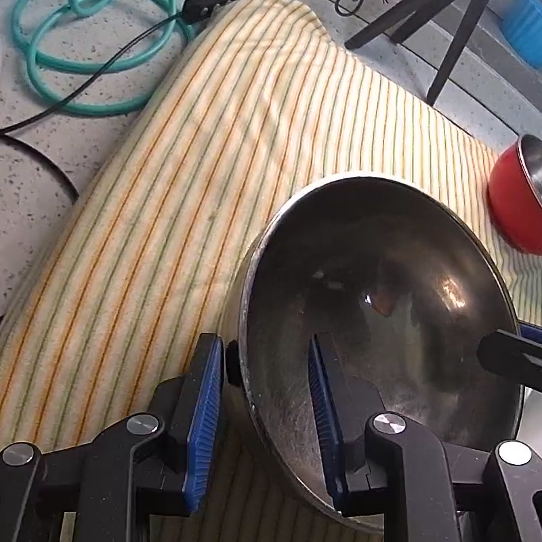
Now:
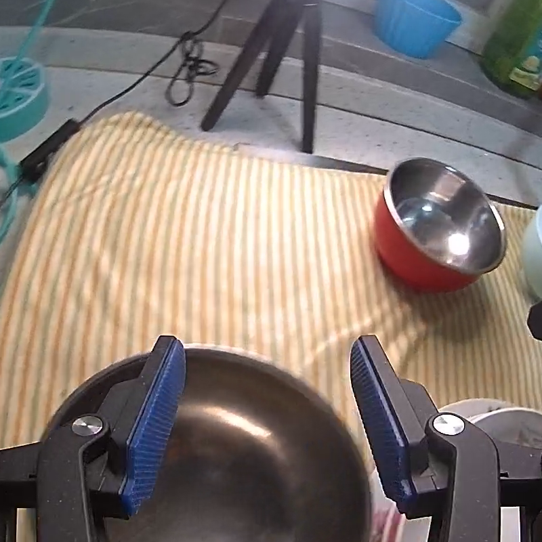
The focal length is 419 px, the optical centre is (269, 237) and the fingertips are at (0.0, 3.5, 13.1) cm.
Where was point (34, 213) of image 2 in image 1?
[209, 41]
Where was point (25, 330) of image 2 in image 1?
[182, 140]
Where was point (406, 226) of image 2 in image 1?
[532, 182]
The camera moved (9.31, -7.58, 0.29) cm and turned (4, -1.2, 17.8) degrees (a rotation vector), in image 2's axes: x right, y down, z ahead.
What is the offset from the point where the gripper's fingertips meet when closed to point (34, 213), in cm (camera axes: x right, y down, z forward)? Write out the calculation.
Match in image 1: (209, 41)
Lens distortion: too large to triangulate
Depth: about 25.4 cm
Right of the camera: about -16.1 cm
Down from the camera: about -1.7 cm
From the fingertips = (right, down, depth) - fingertips = (-16.1, -1.7, 25.4) - (0.0, 3.5, 13.1) = (-16.1, -5.2, 12.3) cm
Would closing now pinch that exact spot? no
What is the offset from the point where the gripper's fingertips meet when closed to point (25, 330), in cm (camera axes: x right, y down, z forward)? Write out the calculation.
Match in image 1: (182, 140)
Lens distortion: too large to triangulate
Depth: about 21.4 cm
Right of the camera: about -14.5 cm
Down from the camera: about 5.5 cm
From the fingertips = (right, down, depth) - fingertips = (-14.5, 5.5, 21.4) - (0.0, 3.5, 13.1) = (-14.5, 2.0, 8.3) cm
Would closing now pinch that exact spot? no
